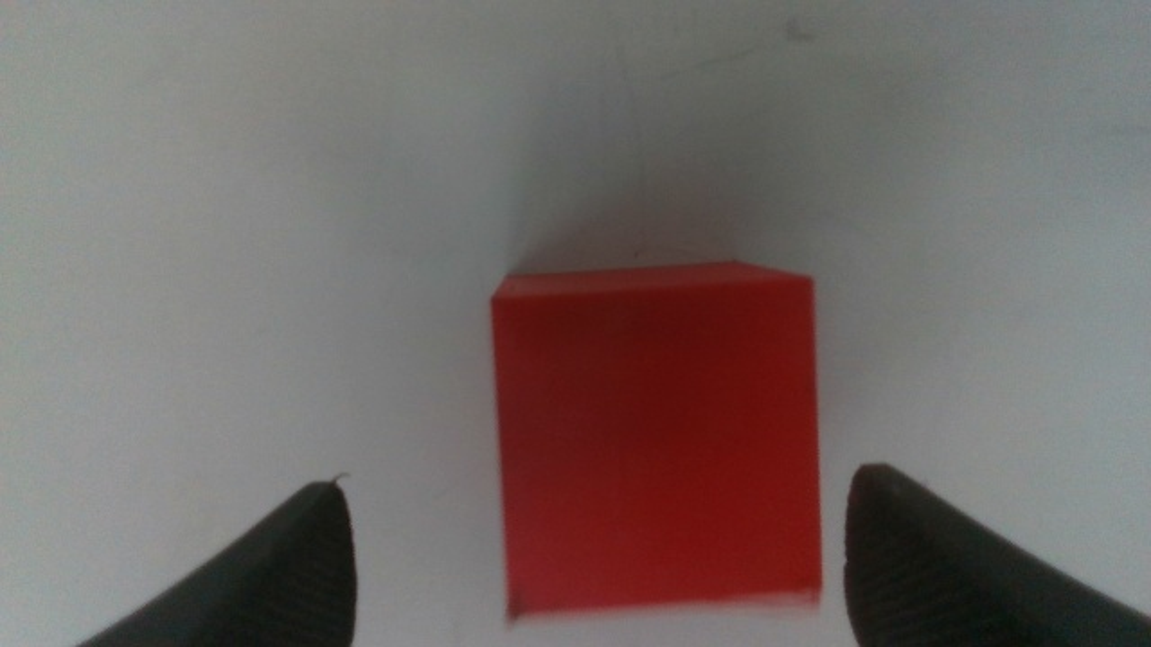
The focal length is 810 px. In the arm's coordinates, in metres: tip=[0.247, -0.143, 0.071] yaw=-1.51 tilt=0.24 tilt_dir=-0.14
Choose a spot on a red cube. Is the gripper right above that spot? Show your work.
Red cube: at (657, 432)
Going straight down, the gripper lands at: (607, 511)
Error right in the image ≈ 0.009 m
Error up in the image ≈ 0.011 m
Image right, in the arm's axes = (cos(yaw), sin(yaw)) = (cos(-1.51), sin(-1.51)) = (0.061, -0.998)
Image up, in the arm's axes = (-sin(yaw), cos(yaw)) = (0.998, 0.061)
Move = error right × image right + error up × image up = 0.009 × (0.061, -0.998) + 0.011 × (0.998, 0.061) = (0.012, -0.008) m
New position = tip + move = (0.247, -0.143) + (0.012, -0.008) = (0.259, -0.151) m
Distance to move = √(0.012² + (-0.008)²) = 0.014 m
Lined up (within 0.02 m)? 0.014 < 0.02, so yes
